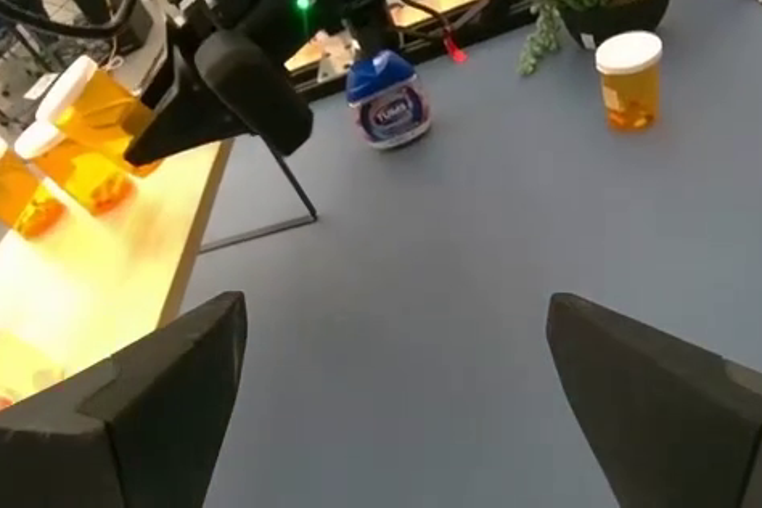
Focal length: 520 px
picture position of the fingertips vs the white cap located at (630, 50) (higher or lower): lower
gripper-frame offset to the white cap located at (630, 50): right 20.2 centimeters; up 4.5 centimeters; forward 32.2 centimeters
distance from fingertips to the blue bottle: 41.1 centimeters
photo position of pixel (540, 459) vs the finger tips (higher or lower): lower
